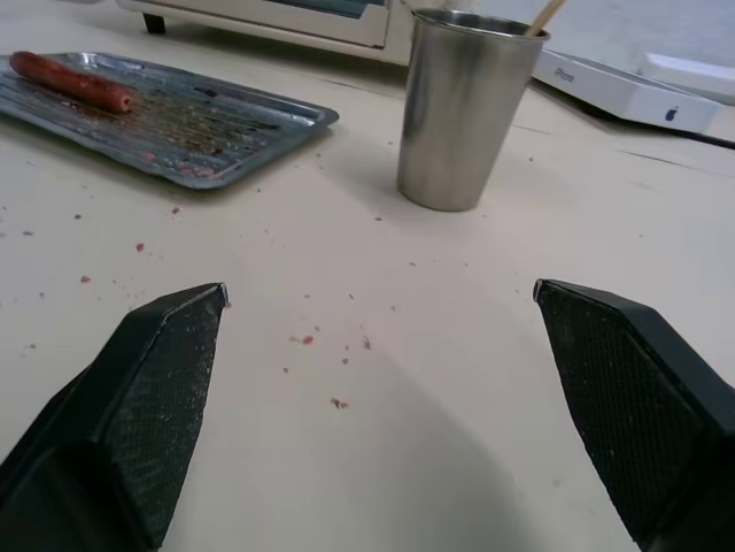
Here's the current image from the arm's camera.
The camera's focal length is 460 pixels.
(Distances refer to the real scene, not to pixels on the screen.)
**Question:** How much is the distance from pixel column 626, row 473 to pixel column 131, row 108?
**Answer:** approx 0.317m

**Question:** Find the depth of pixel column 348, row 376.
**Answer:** Its depth is about 0.140m.

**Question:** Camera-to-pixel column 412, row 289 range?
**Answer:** 0.183m from the camera.

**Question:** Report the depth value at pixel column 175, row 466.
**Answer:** 0.074m or so.

